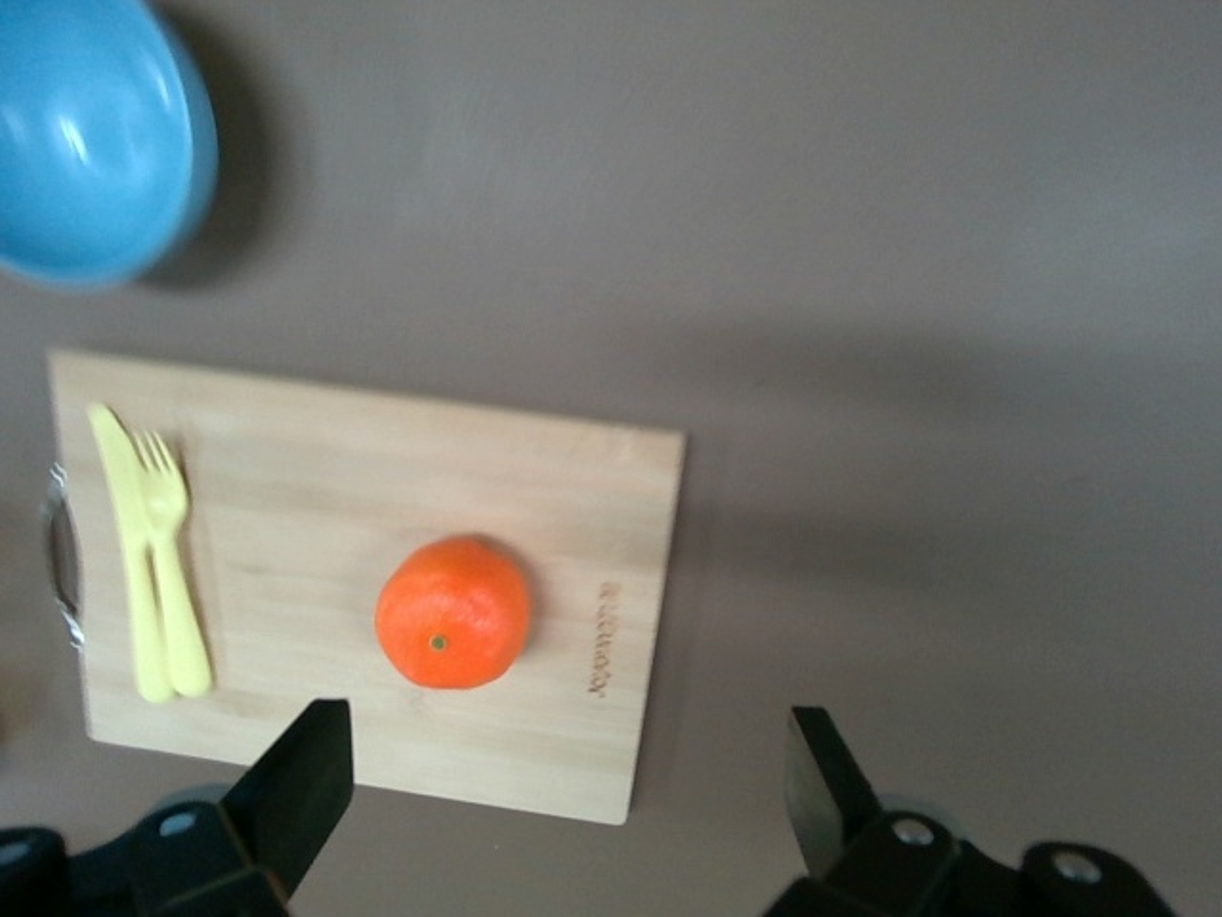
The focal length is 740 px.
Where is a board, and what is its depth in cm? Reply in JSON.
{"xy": [327, 480], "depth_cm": 39.1}
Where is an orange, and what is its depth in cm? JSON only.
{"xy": [453, 608], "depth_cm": 34.7}
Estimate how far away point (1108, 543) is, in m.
0.38
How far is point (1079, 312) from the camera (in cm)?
35.5
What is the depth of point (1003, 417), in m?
0.37
